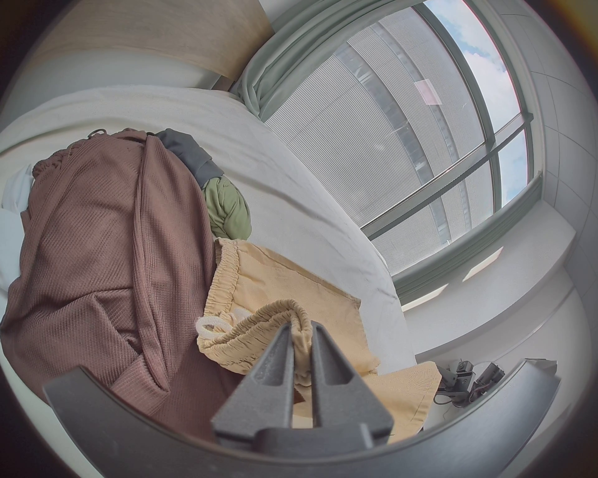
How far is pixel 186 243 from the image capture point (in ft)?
0.574

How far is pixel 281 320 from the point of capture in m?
0.092

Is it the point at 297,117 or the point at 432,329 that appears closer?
the point at 297,117

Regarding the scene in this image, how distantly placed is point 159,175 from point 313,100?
117.6cm

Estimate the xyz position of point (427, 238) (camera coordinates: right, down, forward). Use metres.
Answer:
(1.344, -0.006, 1.412)

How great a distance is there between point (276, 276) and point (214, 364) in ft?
0.605

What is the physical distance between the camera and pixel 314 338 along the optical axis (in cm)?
6.9

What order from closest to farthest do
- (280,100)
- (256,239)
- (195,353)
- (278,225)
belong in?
(195,353), (256,239), (278,225), (280,100)

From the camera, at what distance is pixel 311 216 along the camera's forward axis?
60.0cm

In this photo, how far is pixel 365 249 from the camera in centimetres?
106.5

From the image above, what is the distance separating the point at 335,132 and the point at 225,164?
0.996m

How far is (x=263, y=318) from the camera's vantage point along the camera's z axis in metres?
0.097

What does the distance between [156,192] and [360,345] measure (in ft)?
1.752

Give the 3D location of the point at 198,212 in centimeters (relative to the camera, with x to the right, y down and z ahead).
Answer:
(-14.0, -3.7, 20.1)

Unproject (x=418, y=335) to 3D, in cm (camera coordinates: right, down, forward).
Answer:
(138.4, 111.1, 141.3)

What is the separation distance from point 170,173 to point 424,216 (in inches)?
69.27

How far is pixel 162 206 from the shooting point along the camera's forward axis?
0.149m

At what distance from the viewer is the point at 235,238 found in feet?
0.855

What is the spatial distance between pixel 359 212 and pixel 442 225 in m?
0.923

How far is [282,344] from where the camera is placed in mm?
67

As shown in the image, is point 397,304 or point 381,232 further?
point 381,232

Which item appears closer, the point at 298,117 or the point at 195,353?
the point at 195,353

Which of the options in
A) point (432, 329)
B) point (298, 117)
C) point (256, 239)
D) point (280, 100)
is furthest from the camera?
point (432, 329)
